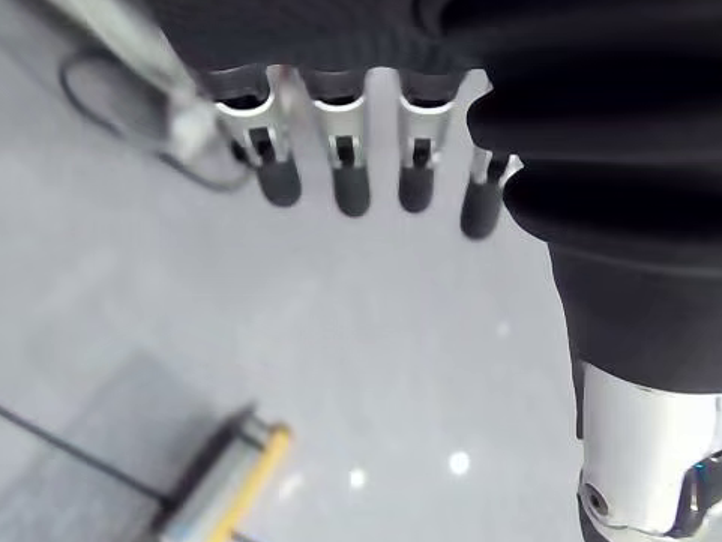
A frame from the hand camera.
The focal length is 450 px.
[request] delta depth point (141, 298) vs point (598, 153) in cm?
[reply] 47.7cm farther.
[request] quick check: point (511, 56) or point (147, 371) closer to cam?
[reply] It looks like point (511, 56) is nearer.
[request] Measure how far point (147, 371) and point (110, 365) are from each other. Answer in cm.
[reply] The distance is about 3.7cm.
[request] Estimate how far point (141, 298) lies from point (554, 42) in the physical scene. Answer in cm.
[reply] The distance is about 56.1cm.
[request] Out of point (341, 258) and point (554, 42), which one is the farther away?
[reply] The farther one is point (341, 258).
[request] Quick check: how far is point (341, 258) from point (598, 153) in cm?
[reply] About 67.2cm.
